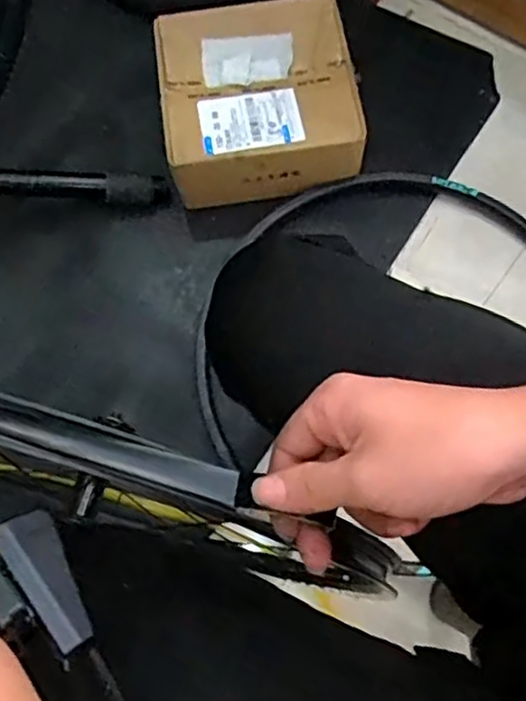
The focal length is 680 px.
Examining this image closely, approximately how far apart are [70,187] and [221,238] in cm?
23.6

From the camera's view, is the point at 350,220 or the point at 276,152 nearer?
the point at 276,152

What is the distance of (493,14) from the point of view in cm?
108.8

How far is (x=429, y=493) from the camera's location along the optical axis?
0.282 m

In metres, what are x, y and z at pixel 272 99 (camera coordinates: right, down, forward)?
(0.014, -0.359, 0.966)

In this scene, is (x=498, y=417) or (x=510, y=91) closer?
(x=498, y=417)

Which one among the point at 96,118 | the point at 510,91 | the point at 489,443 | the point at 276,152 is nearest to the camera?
the point at 489,443

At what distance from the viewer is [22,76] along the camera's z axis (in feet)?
3.149

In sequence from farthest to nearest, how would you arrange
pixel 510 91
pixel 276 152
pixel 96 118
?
pixel 510 91 → pixel 96 118 → pixel 276 152

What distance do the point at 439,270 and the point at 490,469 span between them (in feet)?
2.570

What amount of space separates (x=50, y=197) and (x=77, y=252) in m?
0.090

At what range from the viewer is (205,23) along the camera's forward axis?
39.10 inches

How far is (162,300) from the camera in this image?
3.255ft

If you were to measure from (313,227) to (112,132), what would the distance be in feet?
1.119

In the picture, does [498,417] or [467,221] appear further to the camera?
[467,221]

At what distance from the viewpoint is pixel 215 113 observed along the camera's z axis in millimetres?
953

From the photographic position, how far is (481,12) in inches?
43.13

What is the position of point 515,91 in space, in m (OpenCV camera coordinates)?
(0.443, -0.453, 1.179)

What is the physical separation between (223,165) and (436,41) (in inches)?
19.74

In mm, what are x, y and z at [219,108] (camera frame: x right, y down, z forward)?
(-62, -343, 956)

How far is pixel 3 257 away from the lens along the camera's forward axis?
989mm

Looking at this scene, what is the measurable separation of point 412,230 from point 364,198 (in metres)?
0.089

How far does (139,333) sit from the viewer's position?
99.4 cm
